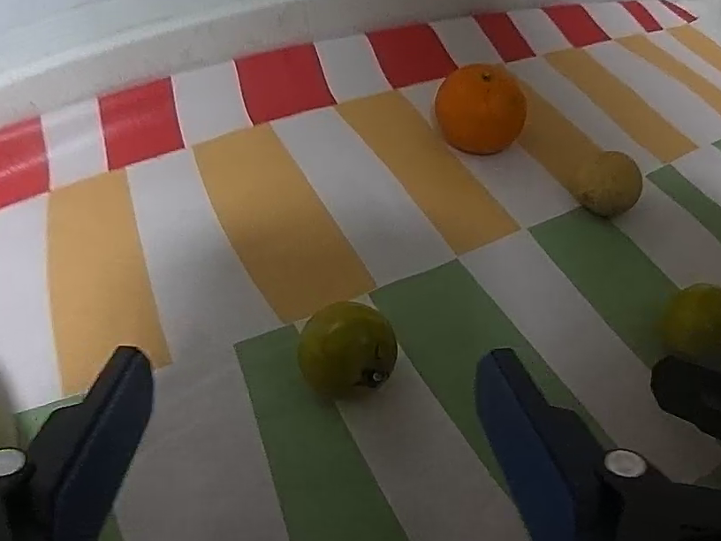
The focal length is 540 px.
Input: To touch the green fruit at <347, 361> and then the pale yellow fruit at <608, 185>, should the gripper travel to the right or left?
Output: Right
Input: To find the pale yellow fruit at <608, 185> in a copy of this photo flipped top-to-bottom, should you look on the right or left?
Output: Right
